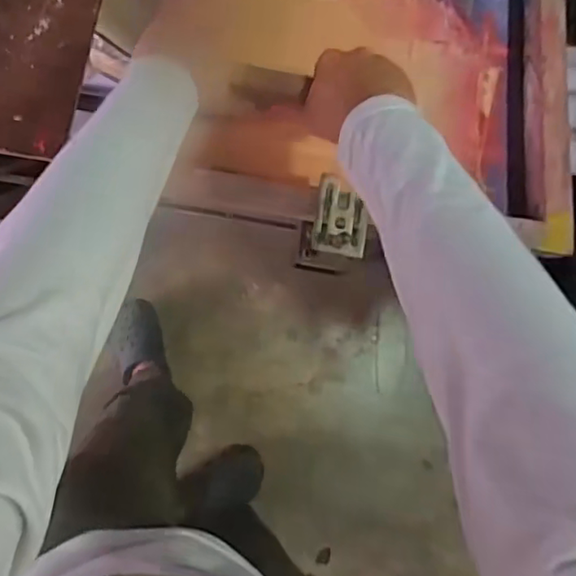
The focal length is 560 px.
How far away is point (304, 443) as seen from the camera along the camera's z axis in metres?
1.531

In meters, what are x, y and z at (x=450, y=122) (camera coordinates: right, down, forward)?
(0.180, -0.190, 0.650)

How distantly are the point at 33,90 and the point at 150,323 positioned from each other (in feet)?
3.117

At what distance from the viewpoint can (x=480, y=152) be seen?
0.652 m

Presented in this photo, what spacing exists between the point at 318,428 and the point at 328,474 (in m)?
0.107

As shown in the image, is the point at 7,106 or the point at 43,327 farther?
the point at 7,106

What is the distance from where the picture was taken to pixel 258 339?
1.492 metres

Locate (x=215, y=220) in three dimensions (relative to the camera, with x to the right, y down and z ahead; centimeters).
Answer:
(-18.5, -17.3, 139.7)

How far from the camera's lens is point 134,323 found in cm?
145.4

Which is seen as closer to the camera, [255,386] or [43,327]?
[43,327]

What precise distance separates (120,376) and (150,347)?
0.344ft

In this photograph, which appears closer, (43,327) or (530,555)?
(43,327)

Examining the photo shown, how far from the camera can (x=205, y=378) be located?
1456mm

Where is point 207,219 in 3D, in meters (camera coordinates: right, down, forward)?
(-0.202, -0.173, 1.386)

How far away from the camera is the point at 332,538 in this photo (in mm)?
1541

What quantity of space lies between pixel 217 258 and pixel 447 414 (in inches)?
43.67

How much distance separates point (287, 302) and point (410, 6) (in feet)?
3.050

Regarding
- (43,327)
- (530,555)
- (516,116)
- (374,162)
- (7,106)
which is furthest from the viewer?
(516,116)

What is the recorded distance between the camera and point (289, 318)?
1505mm

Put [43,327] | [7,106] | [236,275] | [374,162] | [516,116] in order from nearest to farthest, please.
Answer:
[43,327], [374,162], [7,106], [516,116], [236,275]

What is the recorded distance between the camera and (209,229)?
1.403m

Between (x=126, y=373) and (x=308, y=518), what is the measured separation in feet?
1.847

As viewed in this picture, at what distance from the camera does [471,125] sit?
25.78 inches
